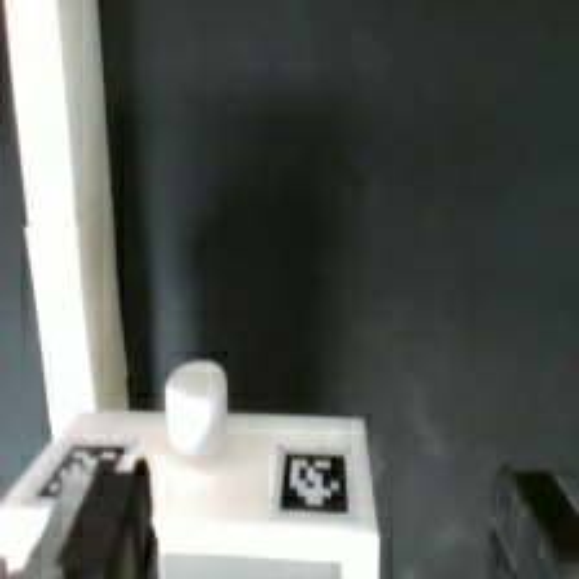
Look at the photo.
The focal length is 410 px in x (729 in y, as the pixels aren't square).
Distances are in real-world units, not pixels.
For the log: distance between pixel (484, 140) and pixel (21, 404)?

Straight line: 238 millimetres.

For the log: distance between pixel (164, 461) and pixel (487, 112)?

Straight line: 152 millimetres.

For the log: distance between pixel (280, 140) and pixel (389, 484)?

Straight line: 111 millimetres.

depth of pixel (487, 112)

About 175 millimetres.

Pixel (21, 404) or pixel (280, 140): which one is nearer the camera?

I'd say pixel (280, 140).

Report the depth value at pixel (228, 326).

It's roughly 200 millimetres from the lens.

